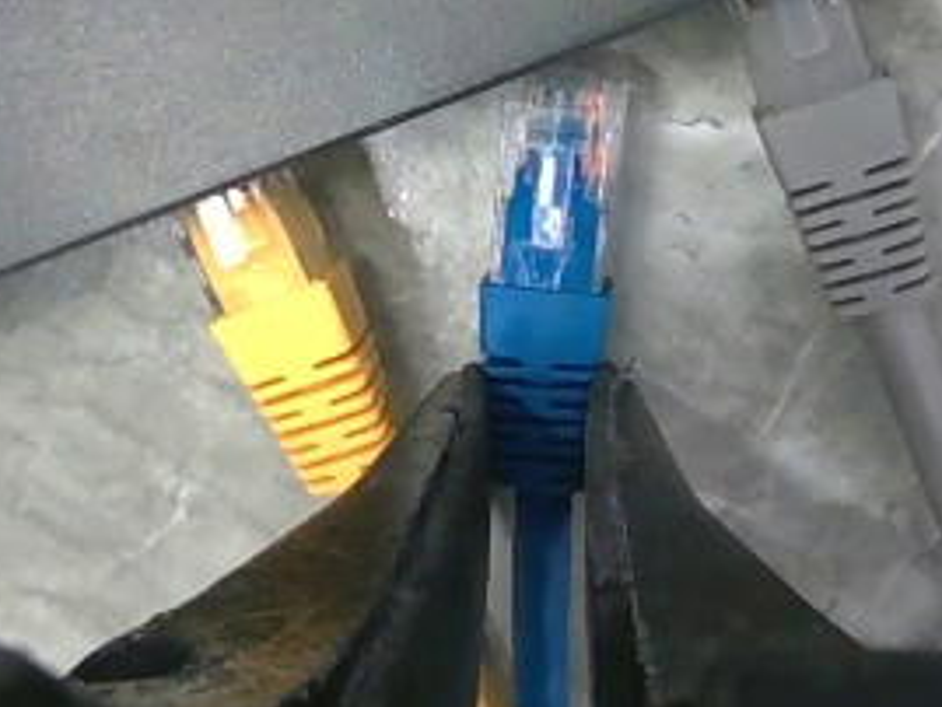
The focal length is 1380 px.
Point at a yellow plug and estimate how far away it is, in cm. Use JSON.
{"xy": [292, 330], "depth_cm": 13.7}
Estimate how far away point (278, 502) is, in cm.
15.7
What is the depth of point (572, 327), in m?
0.14
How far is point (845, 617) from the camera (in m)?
0.15
